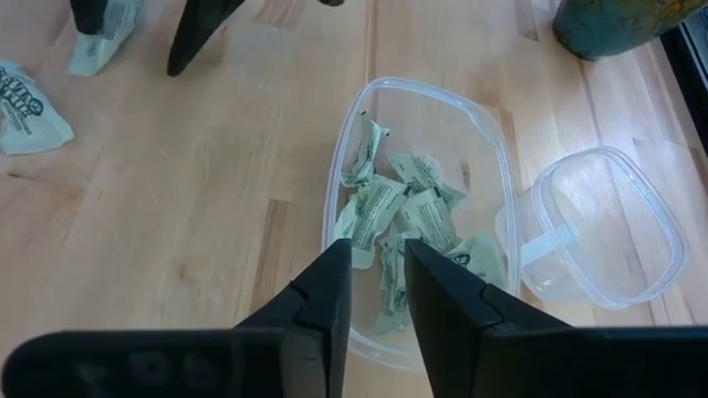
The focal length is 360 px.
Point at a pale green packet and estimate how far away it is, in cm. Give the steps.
Location: (416, 170)
Edges: (397, 154), (454, 207)
Apparent span = sqrt((454 - 397)**2 + (207 - 154)**2) = 78 px
True span ~ 4.8 cm
Distance from the camera = focal length * true span / apparent span = 360 * 4.8 / 78 = 22.2 cm
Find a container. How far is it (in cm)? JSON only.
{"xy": [603, 254], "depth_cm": 26.0}
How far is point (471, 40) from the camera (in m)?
0.310
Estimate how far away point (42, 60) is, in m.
0.192
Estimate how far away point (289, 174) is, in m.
0.210
